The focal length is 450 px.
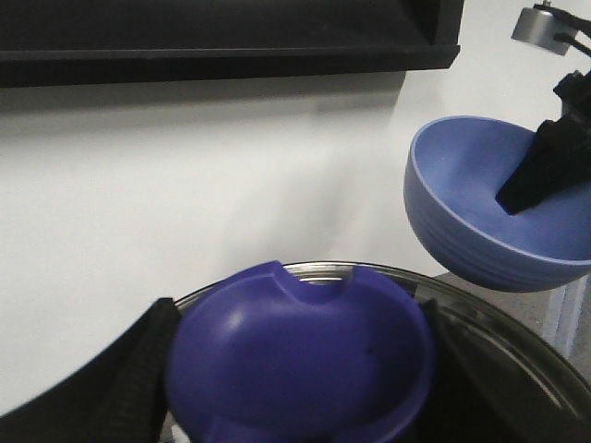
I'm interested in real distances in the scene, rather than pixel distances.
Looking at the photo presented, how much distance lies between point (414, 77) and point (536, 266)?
1.100 feet

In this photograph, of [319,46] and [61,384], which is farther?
[319,46]

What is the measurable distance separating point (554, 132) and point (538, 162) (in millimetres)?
27

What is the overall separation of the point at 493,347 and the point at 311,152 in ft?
1.164

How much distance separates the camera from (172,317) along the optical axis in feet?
0.334

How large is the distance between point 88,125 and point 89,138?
11mm

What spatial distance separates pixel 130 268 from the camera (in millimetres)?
438

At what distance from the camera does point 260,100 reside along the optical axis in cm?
45.2

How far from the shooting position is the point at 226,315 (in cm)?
10.4

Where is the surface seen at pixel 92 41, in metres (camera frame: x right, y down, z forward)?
(-0.137, -0.109, 0.310)

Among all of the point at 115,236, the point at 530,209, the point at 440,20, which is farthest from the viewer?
the point at 440,20

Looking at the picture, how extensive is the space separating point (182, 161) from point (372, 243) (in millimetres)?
278

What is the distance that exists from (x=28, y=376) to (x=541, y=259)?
43.7 centimetres

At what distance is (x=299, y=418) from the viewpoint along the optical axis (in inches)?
3.44

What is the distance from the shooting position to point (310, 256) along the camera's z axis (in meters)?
0.547

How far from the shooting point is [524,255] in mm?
257

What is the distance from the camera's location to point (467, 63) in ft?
1.885

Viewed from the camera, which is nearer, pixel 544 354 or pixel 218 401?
pixel 218 401

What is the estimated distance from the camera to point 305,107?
48.0cm

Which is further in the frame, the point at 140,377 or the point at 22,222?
the point at 22,222

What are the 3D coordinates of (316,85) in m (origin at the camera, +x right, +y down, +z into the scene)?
(0.021, -0.124, 0.479)

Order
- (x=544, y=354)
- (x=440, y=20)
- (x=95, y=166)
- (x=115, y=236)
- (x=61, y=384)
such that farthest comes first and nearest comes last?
(x=440, y=20)
(x=115, y=236)
(x=95, y=166)
(x=544, y=354)
(x=61, y=384)

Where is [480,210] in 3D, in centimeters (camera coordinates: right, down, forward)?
(14.8, 0.6, 36.7)
